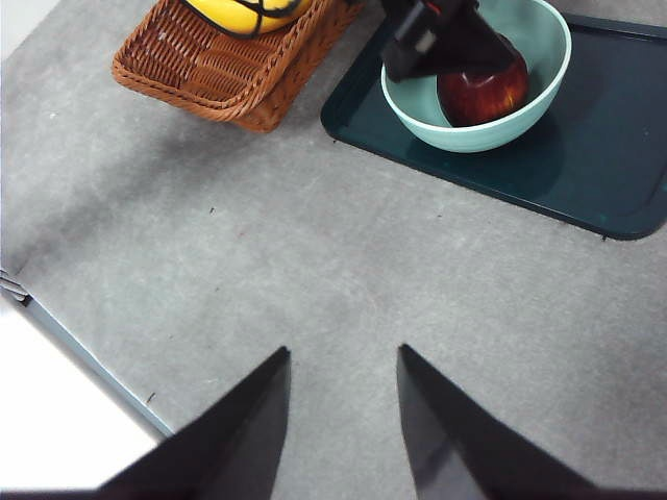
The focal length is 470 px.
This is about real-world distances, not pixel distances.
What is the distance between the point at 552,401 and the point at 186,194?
337mm

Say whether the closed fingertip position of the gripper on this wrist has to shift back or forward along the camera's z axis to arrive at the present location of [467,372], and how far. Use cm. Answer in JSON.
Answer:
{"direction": "forward", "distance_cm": 16.1}

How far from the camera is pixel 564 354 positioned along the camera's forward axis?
0.890 ft

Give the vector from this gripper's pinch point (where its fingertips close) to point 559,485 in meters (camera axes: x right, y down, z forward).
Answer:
(0.029, 0.003, -0.058)

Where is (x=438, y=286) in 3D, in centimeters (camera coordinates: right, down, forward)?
(6.4, 2.6, 31.3)

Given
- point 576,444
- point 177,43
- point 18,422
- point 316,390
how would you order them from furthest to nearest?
point 177,43 > point 18,422 > point 316,390 > point 576,444

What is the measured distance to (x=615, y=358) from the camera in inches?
10.31

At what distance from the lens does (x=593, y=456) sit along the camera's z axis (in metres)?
0.25

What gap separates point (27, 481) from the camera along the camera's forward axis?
0.35 m

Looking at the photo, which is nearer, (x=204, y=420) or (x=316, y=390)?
(x=204, y=420)

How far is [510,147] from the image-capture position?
337mm

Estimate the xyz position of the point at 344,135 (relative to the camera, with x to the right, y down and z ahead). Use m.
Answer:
(0.002, -0.094, 0.390)

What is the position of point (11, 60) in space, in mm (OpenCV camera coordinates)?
(-467, -267, 664)

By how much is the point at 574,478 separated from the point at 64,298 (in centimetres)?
45.8

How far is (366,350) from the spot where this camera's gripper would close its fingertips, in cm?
19.2

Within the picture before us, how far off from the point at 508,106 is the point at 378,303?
0.508 ft

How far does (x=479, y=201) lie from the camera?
0.33m

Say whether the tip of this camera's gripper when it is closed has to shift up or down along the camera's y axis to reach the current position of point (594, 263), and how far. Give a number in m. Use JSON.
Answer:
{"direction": "up", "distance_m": 0.021}

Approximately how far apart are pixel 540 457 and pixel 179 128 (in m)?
0.47

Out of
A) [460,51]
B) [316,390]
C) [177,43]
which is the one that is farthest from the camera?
[177,43]

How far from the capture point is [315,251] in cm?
35.7

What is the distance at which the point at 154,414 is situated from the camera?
0.34m

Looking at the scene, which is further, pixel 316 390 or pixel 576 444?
pixel 316 390

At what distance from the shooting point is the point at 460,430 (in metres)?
0.08

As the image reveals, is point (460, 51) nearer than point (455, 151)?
Yes

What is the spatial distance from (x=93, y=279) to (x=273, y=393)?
0.39 meters

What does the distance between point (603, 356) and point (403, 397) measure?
0.673ft
